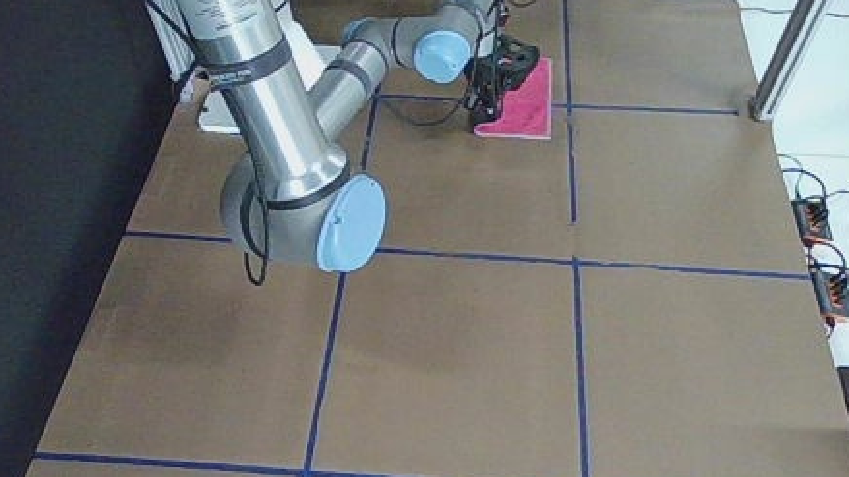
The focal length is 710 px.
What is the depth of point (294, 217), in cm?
81.4
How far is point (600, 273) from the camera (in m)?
1.226
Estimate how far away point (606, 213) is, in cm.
130.7
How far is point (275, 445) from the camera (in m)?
1.051
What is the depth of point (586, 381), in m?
1.112
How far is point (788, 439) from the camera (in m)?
1.055
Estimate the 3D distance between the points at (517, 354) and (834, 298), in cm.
60.5
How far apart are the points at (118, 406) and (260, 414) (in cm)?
21.7
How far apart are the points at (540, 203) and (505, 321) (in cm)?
26.5
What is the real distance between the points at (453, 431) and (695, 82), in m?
0.944
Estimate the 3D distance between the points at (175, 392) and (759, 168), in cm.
112.2
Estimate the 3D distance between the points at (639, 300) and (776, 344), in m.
0.224
